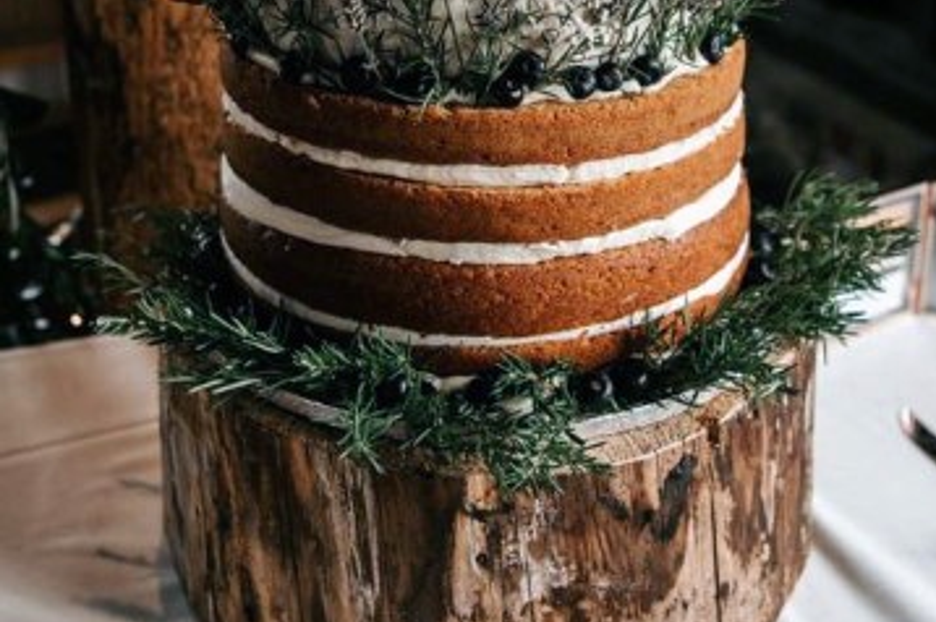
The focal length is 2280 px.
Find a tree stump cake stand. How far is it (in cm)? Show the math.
Position in the image: (492, 571)
Edges: (179, 571), (801, 565)
Apparent size = sqrt((801 - 179)^2 + (571 - 565)^2) = 622 px
Real size ≈ 29.0 cm
Depth = focal length * real size / apparent size = 2280 * 29.0 / 622 = 106.3 cm
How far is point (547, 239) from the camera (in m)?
1.049
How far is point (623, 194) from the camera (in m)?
1.059
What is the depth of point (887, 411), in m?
1.306
